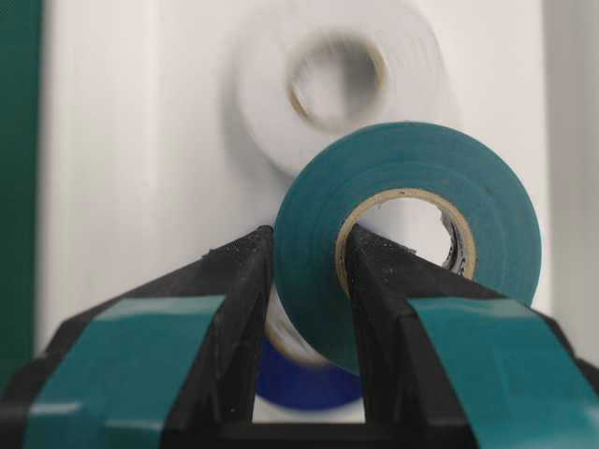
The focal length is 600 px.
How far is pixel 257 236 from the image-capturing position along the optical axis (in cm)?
15.4

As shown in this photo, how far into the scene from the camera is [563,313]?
21.1 centimetres

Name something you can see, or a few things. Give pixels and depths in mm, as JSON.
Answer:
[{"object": "tape", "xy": [487, 214], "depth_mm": 142}]

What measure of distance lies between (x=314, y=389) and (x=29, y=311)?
0.122 meters

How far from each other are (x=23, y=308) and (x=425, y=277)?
0.192 metres

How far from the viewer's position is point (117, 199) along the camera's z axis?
240 millimetres

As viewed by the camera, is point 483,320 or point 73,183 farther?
point 73,183

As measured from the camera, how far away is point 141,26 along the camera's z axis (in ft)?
0.822

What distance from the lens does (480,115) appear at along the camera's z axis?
221 mm

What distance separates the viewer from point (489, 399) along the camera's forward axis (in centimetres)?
7.7

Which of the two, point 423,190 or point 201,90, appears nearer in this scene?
point 423,190

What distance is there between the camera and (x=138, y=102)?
0.246 metres

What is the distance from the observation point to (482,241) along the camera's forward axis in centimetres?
14.2

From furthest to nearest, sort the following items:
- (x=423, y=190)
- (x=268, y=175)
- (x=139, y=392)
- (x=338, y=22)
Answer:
1. (x=268, y=175)
2. (x=338, y=22)
3. (x=423, y=190)
4. (x=139, y=392)

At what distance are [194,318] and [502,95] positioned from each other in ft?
0.539

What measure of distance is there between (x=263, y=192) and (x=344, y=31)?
0.226ft

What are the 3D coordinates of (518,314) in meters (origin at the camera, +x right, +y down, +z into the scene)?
(0.034, 0.014, 0.090)

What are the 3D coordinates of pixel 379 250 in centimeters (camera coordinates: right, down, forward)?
(2.0, 0.7, 13.2)
